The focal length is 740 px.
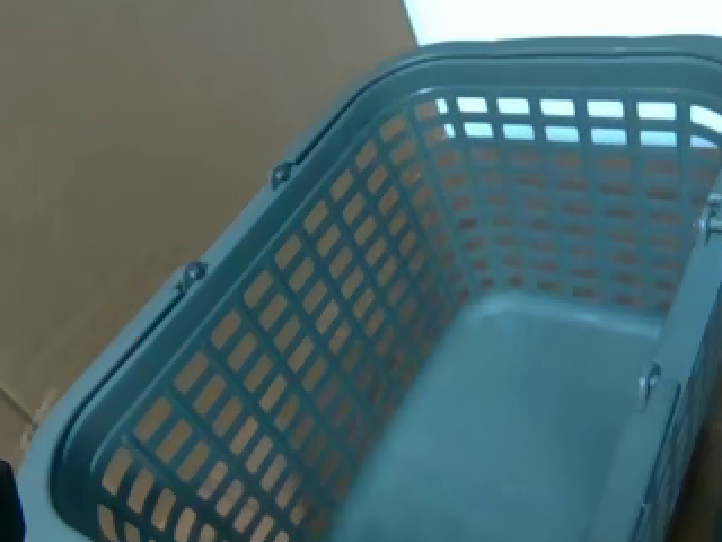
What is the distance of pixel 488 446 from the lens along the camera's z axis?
60.5 centimetres

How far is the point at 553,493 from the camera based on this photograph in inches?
21.94

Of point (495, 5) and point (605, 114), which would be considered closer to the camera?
point (605, 114)

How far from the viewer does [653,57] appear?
0.46 m

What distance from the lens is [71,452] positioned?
0.39 metres

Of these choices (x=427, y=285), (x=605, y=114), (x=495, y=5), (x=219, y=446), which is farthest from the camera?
(x=495, y=5)

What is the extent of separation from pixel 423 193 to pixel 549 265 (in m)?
0.13

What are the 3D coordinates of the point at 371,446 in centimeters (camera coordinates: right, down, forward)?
(0.9, 14.6, 61.9)

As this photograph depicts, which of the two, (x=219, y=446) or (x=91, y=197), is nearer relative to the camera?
(x=219, y=446)

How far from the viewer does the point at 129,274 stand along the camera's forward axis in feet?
1.93

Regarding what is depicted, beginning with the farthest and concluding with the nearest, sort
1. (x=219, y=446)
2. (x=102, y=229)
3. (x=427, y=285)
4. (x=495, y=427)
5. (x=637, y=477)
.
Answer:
(x=427, y=285) → (x=495, y=427) → (x=102, y=229) → (x=219, y=446) → (x=637, y=477)

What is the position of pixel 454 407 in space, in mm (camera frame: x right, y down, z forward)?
(81, 117, 639)

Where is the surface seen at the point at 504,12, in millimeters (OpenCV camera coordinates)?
(159, -286, 799)

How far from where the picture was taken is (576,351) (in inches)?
25.20

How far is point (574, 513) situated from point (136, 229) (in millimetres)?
399

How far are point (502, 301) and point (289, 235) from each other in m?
0.27

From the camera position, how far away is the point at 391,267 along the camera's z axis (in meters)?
0.61

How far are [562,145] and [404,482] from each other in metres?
0.30

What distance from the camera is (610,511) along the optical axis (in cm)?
26.4

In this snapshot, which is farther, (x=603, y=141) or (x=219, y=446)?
(x=603, y=141)

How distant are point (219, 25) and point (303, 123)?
0.14 m

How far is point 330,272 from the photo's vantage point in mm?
552

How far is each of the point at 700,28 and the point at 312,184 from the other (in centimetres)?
44.6
